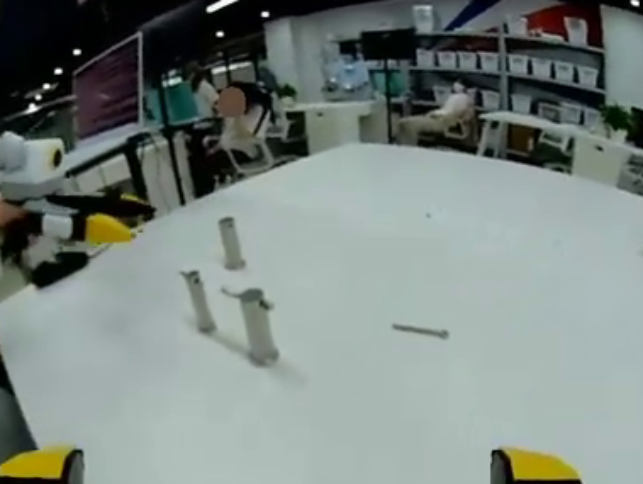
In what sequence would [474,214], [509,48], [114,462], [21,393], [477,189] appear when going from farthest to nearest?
[509,48] → [477,189] → [474,214] → [21,393] → [114,462]

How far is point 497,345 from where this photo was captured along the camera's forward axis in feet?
0.940

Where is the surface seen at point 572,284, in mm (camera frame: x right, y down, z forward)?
(314, 38, 366)

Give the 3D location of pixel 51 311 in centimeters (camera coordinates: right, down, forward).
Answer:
(-36.7, 8.4, 38.4)

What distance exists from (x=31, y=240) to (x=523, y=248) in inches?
24.62

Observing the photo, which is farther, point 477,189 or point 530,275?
point 477,189

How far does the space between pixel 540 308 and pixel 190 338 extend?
364 mm

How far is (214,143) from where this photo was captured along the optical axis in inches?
99.73

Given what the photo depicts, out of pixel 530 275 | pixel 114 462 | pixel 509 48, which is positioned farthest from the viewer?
pixel 509 48

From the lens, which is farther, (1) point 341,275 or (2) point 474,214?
(2) point 474,214

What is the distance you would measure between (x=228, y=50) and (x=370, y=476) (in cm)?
643.4

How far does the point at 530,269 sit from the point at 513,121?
2935 millimetres

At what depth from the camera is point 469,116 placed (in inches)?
167.01

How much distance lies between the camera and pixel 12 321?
0.366 metres

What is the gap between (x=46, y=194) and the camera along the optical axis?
12.11 inches

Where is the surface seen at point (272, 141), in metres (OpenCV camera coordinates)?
(-0.523, -1.131, 3.904)

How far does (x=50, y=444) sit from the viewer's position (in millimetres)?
194

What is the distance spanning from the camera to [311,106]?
12.320ft

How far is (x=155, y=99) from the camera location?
6.132 ft

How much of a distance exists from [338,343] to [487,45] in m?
5.539

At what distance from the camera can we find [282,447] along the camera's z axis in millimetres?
210

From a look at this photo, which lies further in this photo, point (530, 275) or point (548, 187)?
point (548, 187)

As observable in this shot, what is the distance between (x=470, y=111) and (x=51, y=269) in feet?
15.825
